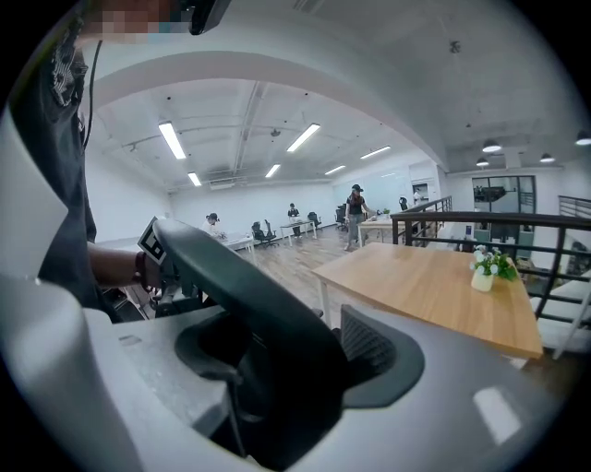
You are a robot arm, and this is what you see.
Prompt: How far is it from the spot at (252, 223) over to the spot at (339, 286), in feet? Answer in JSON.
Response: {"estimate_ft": 18.9}

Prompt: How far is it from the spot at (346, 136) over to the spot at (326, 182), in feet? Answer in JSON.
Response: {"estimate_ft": 8.3}

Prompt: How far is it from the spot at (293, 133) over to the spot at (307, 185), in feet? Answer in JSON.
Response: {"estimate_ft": 9.6}

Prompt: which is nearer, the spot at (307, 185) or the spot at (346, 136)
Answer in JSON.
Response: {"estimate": "spot at (346, 136)"}

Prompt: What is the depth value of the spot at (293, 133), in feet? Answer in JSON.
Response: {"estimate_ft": 12.1}

